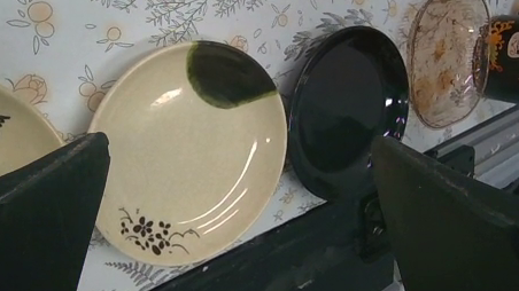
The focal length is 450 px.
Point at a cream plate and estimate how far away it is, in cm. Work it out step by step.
Pixel: (192, 120)
Endpoints: (182, 45), (197, 260)
Apparent size = sqrt((197 - 182)^2 + (260 - 45)^2) = 216 px
True size ≈ 14.8 cm
Depth = focal length * true size / apparent size = 450 * 14.8 / 216 = 30.8 cm
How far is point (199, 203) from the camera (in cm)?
31.9
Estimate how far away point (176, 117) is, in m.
0.300
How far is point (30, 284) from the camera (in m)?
0.096
